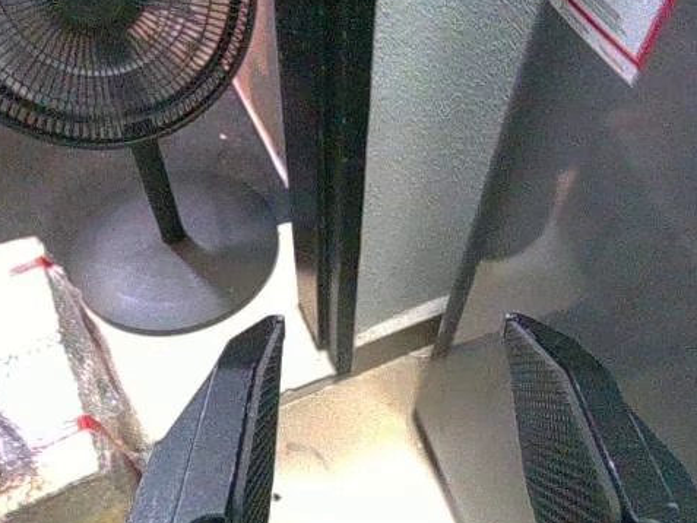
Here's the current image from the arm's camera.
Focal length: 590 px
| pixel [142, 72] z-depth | 25 in |
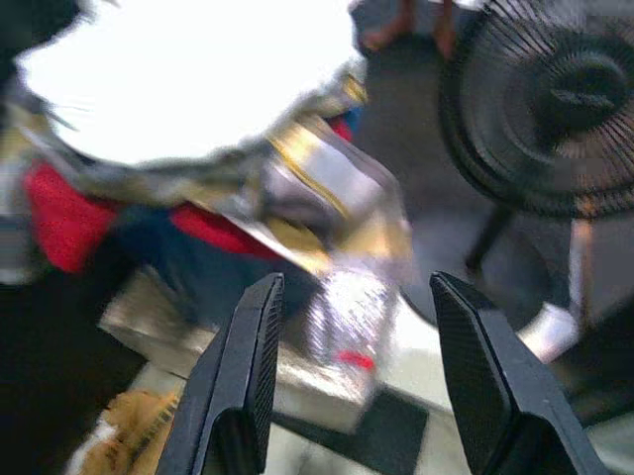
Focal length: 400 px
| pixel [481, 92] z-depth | 19 in |
